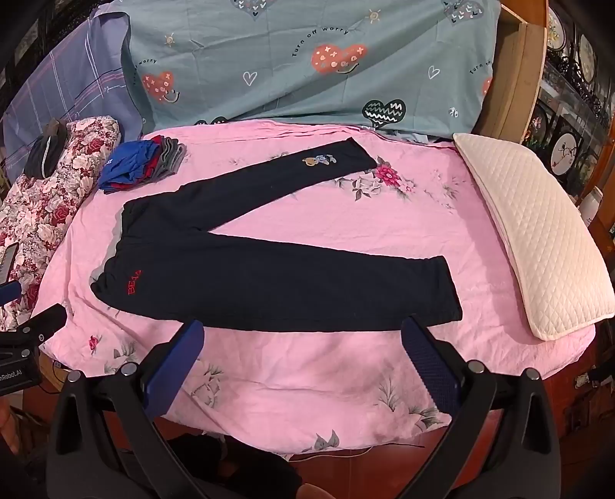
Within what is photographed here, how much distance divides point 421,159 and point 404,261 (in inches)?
15.70

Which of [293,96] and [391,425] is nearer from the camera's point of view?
[391,425]

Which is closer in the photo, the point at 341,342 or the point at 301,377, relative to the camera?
the point at 301,377

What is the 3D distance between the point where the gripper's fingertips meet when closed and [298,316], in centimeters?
18.8

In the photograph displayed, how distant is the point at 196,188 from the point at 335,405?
18.99 inches

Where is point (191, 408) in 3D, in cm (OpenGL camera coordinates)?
(-13.7, -19.1, -21.5)

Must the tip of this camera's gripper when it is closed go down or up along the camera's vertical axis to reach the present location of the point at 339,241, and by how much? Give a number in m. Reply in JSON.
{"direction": "up", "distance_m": 0.053}

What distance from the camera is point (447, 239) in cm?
42.6

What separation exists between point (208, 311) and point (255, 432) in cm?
17.7

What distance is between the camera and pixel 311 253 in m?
0.38

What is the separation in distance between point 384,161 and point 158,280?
577 millimetres

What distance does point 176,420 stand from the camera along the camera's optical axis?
0.21 meters

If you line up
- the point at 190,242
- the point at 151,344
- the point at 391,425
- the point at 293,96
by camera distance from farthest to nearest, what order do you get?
the point at 293,96 → the point at 190,242 → the point at 151,344 → the point at 391,425

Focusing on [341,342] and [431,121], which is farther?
[431,121]

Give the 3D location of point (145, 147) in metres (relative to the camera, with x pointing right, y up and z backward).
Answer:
(-0.414, 0.268, -0.475)

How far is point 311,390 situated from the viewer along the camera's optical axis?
24.0 centimetres

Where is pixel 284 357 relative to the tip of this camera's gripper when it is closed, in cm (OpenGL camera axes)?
(-2.6, -9.6, -14.5)

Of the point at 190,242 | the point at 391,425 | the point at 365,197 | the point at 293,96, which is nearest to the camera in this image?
the point at 391,425

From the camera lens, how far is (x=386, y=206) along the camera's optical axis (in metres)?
0.47

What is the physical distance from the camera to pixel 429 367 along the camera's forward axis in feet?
0.25

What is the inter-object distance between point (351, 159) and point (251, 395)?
1.730ft

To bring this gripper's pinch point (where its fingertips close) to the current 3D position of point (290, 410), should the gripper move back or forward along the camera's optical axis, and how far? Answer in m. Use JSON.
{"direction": "forward", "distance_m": 0.094}

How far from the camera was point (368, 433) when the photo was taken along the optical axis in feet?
0.66

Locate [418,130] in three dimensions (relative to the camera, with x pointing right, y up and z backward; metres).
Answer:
(0.355, 0.379, -0.618)

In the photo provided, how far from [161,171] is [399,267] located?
1.908ft

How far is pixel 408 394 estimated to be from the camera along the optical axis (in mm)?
229

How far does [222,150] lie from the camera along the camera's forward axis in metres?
0.58
